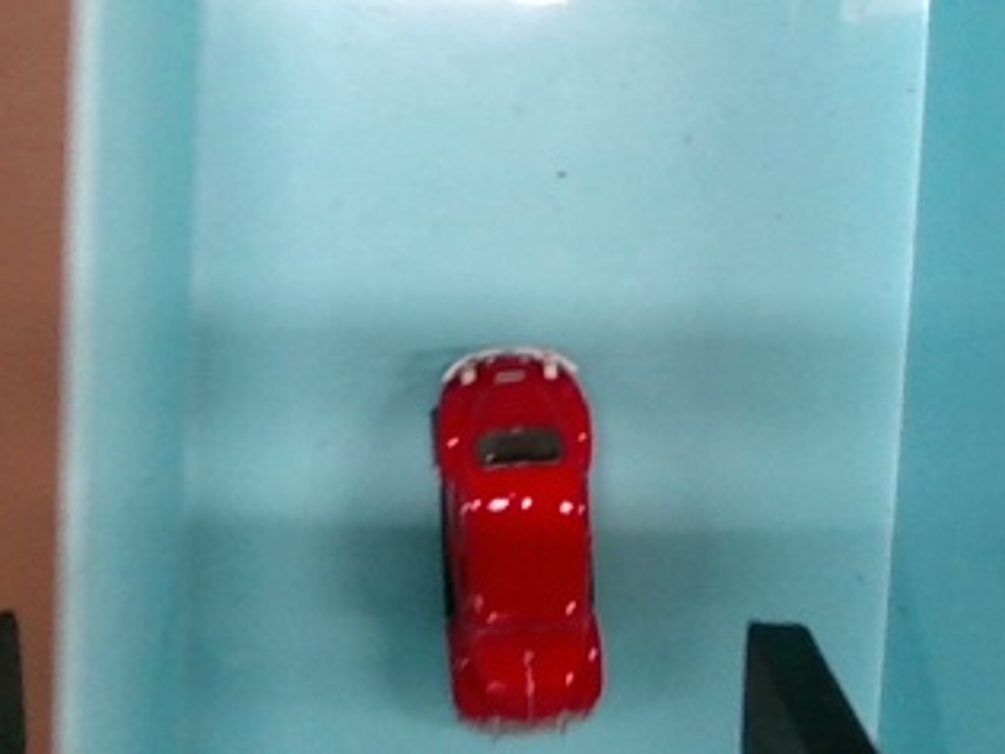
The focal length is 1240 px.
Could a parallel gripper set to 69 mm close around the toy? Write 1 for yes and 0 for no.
1
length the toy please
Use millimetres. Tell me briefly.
103 mm, roughly.
